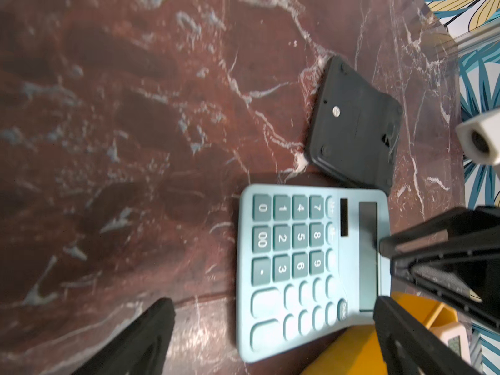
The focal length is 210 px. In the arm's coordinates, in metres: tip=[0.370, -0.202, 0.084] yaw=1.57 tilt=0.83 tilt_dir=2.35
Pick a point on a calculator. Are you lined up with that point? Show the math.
Calculator: pixel (314, 271)
Spot straight below the gripper: (215, 269)
Gap right in the picture ≈ 0.077 m
Gap up in the picture ≈ -0.010 m
Picture right, in the arm's axes = (cos(yaw), sin(yaw)) = (cos(1.57), sin(1.57)) = (0.001, 1.000)
Picture up, in the arm's axes = (-sin(yaw), cos(yaw)) = (-1.000, 0.001)
Move = gap right * picture right + gap up * picture up = 0.077 * (0.001, 1.000) + (-0.010) * (-1.000, 0.001) = (0.010, 0.077) m
Goal = tip + move = (0.370, -0.202) + (0.010, 0.077) = (0.380, -0.125) m
Length of the move = sqrt(0.010^2 + 0.077^2) = 0.078 m
Lined up (within 0.02 m)? 0.078 >= 0.02, so no
